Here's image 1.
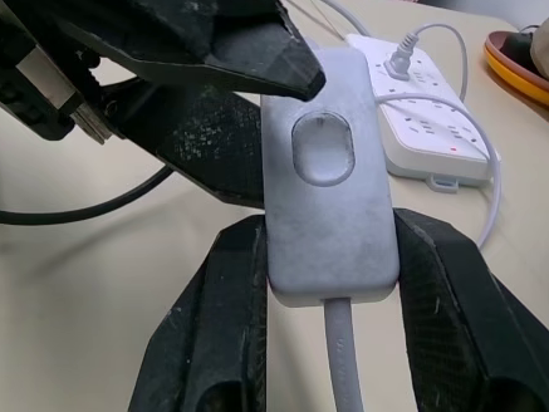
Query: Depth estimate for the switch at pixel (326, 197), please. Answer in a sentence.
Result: It's about 0.093 metres away.
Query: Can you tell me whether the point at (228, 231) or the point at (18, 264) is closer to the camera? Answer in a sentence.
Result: The point at (228, 231) is closer.
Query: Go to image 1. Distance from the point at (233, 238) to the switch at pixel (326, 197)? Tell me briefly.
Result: Just about 0.020 metres.
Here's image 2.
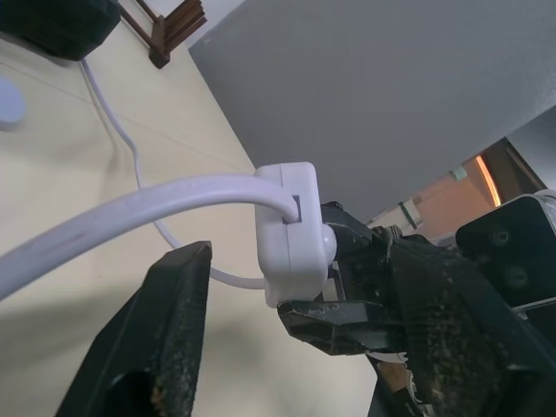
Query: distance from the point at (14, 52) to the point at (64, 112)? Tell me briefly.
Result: Somewhere around 0.050 metres.
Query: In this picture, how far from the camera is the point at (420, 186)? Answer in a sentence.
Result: The depth is 0.702 metres.
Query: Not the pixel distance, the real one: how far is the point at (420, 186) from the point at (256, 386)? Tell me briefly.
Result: Straight line: 0.528 metres.
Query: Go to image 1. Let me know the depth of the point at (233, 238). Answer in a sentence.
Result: The camera is 0.086 metres from the point at (233, 238).
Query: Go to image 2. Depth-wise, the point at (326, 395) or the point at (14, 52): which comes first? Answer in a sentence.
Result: The point at (14, 52) is closest.
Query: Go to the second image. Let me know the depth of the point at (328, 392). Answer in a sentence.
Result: The depth is 0.405 metres.
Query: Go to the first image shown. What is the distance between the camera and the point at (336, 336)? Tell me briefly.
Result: Roughly 0.092 metres from the viewpoint.
